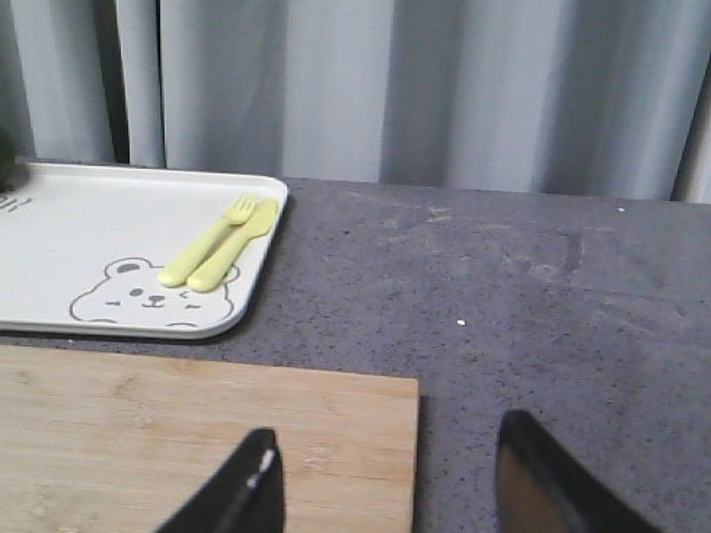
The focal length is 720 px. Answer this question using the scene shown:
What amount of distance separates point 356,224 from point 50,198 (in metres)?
0.281

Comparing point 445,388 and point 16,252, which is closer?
point 445,388

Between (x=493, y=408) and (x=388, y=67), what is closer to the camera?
(x=493, y=408)

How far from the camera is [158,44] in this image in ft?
2.307

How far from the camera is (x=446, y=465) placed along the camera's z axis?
0.399 meters

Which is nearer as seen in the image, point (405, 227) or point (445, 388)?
point (445, 388)

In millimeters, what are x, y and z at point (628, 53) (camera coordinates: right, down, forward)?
(261, -204, 685)

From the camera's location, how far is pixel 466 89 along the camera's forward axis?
708 mm

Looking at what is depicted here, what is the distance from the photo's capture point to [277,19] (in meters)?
0.712

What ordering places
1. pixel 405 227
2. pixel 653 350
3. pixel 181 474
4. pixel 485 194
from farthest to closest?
pixel 485 194
pixel 405 227
pixel 653 350
pixel 181 474

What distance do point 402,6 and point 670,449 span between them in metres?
0.447

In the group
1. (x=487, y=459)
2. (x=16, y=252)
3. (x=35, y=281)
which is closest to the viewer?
(x=487, y=459)

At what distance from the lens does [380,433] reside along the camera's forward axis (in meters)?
0.397

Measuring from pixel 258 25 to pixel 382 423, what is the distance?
0.464 metres

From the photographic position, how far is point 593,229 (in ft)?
2.165

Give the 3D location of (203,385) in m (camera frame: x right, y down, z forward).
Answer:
(-0.090, 0.071, 0.430)

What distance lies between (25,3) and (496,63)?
0.448 m

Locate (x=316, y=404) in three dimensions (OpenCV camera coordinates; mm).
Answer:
(-22, 80, 416)

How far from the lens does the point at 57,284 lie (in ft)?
1.792

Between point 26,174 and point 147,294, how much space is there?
267 millimetres

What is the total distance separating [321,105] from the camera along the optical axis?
738mm

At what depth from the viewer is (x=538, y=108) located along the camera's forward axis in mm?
703

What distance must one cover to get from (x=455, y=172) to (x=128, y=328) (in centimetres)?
39.2
